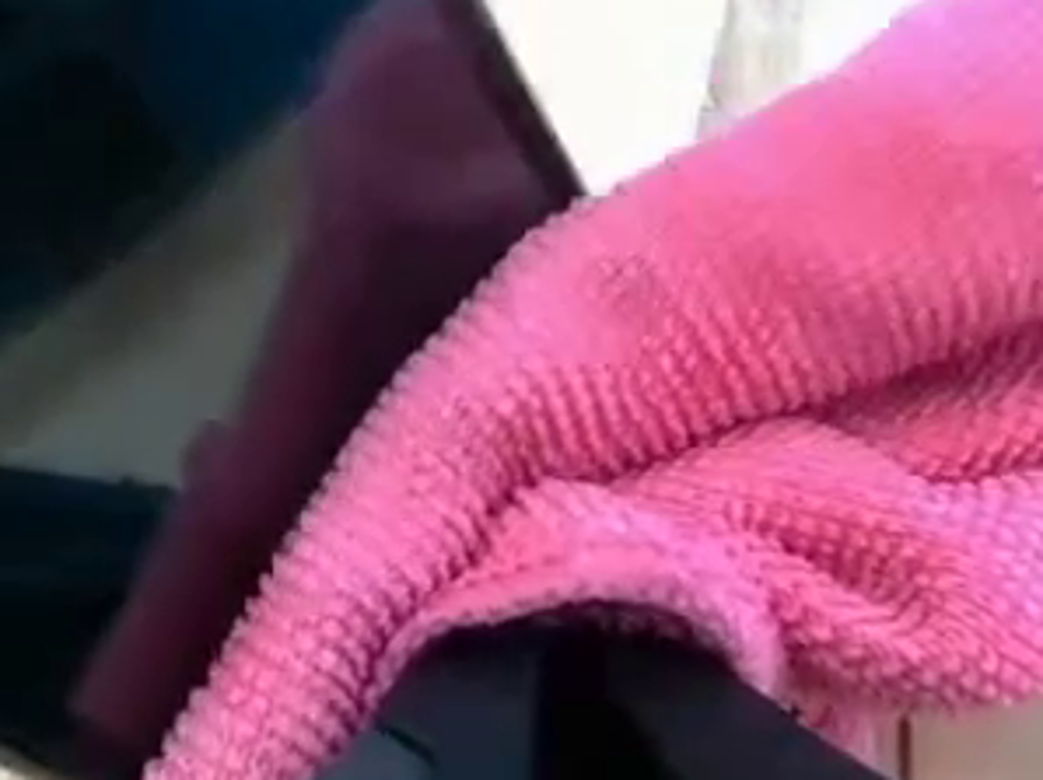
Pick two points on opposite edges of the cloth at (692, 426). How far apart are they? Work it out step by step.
Actual span ≈ 5.7 cm
Edges: (568, 214), (869, 727)
Span in pixels = √((869 - 568)² + (727 - 214)²) = 595 px
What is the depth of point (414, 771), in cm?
6.8
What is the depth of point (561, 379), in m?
0.104
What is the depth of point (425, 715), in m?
0.076
